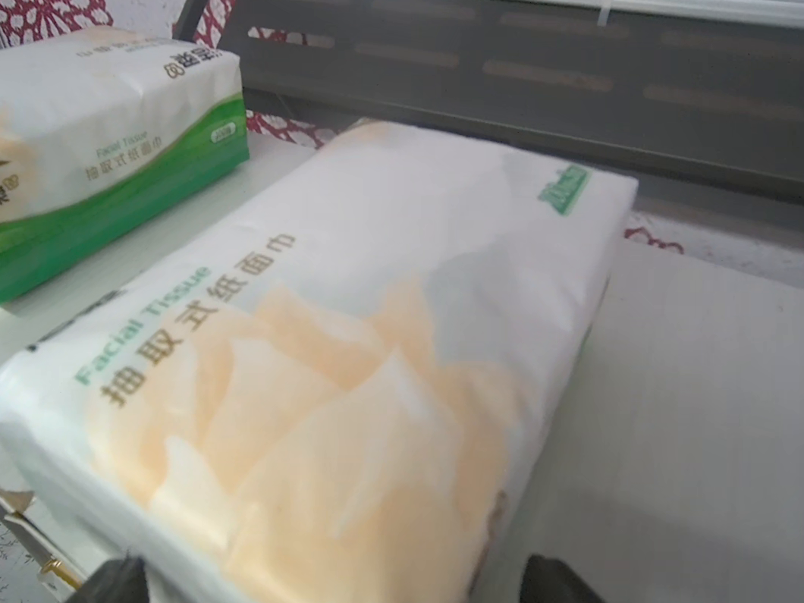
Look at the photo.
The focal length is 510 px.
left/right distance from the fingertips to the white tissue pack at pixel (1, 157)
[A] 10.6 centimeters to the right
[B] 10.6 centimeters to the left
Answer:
B
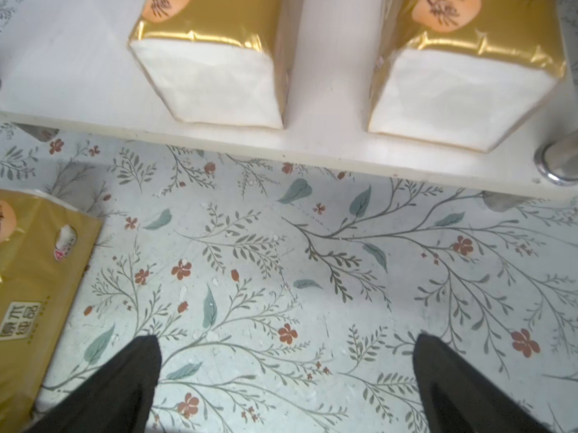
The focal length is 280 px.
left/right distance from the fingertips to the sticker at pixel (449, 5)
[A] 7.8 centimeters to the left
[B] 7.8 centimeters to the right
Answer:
B
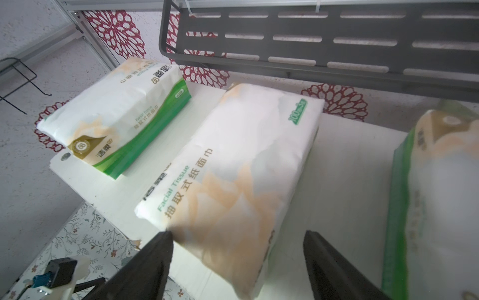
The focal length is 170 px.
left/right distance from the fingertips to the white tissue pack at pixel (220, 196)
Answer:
1.1 centimeters to the left.
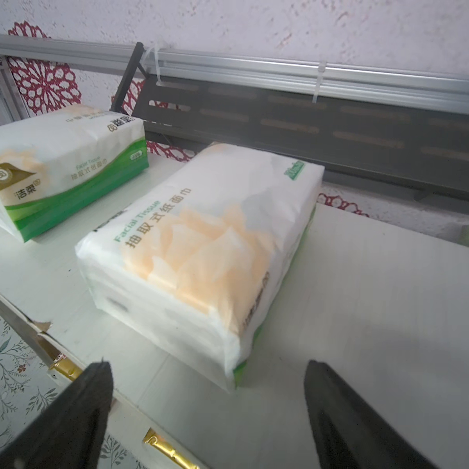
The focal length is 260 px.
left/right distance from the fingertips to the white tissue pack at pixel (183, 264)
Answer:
1.0 centimeters to the left.
